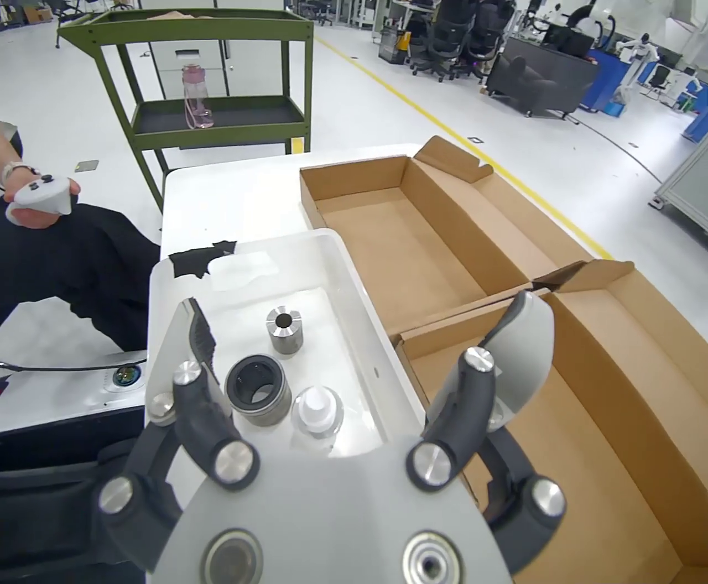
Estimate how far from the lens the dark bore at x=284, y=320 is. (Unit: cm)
29.2

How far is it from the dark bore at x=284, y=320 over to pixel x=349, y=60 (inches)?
169.9

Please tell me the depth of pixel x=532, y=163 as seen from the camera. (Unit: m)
2.018

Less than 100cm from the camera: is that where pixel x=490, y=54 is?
nope

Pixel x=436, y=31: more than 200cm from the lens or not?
yep

